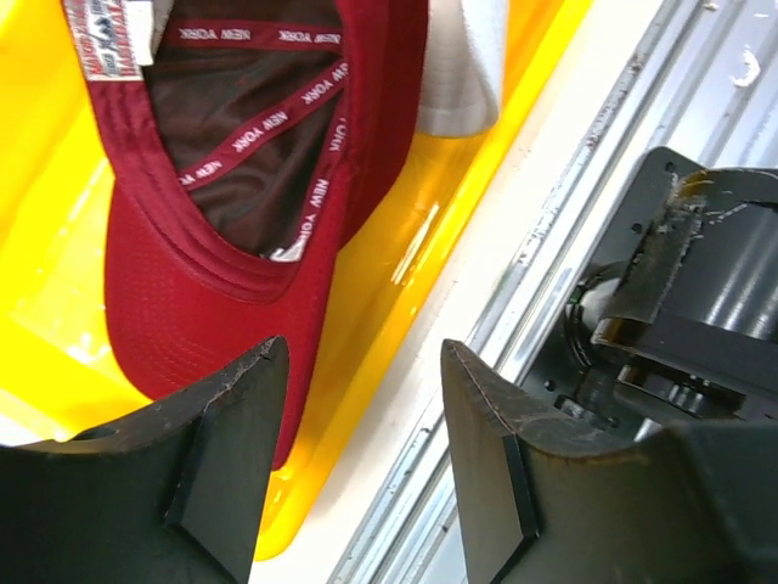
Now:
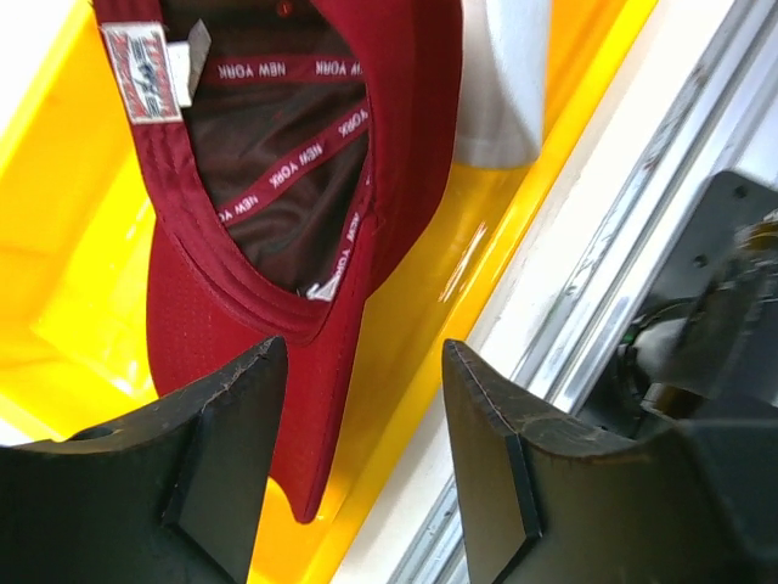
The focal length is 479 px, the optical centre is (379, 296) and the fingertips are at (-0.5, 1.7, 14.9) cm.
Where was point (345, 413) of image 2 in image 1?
[314, 375]
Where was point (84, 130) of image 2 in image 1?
[34, 84]
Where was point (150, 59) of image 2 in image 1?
[108, 13]
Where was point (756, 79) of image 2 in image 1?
[684, 66]
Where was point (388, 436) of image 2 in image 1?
[352, 393]
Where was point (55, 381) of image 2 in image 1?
[4, 348]
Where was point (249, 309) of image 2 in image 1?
[213, 272]
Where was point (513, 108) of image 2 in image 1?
[477, 68]
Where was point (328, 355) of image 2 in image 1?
[296, 314]
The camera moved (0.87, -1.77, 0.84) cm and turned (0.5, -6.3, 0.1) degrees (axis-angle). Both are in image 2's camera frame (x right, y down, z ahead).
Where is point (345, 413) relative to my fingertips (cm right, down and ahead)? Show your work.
Match in image 1: (314, 375)
Lens distortion: small
Without the rotation = (314, 375) rotated by (-0.5, 6.3, -0.1) degrees = (367, 379)
Disparity in y = 379 − 413 = -34 px
Pixels from centre = 379 − 296 = 83 px
Depth = (focal length × move down − pixels from centre × move ahead) / disparity = (479 × (-1.77) − 83 × 0.84) / (-34) = (-847.83 − 69.72) / (-34) = -917.55 / (-34) = 27.0 cm
Right of the camera = (x − centre x) × depth / focal length = (345 − 379) × 27.0 / 479 = -1.9 cm
Down from the camera = (y − centre y) × depth / focal length = (413 − 296) × 27.0 / 479 = 6.6 cm
From the fingertips = (right, down, depth) − fingertips = (-1.9, 6.6, 27.0) − (-0.5, 1.7, 14.9) = (-1.4, 4.9, 12.1) cm
Between the fingers? no
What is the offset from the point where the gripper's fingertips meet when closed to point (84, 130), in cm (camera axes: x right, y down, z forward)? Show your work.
Match in image 1: (34, 84)
Lens distortion: small
Without the rotation = (34, 84) rotated by (-0.5, 6.3, -0.1) degrees = (109, 104)
Disparity in y = 104 − 130 = -26 px
Pixels from centre = 104 − 296 = -192 px
Depth = (focal length × move down − pixels from centre × move ahead) / disparity = (479 × (-1.77) − (-192) × 0.84) / (-26) = (-847.83 − (-161.28)) / (-26) = -686.55 / (-26) = 26.4 cm
Right of the camera ≈ -16.5 cm
Down from the camera ≈ -9.3 cm
From the fingertips = (right, down, depth) − fingertips = (-16.5, -9.3, 26.4) − (-0.5, 1.7, 14.9) = (-16.0, -11.0, 11.5) cm
Between the fingers? no
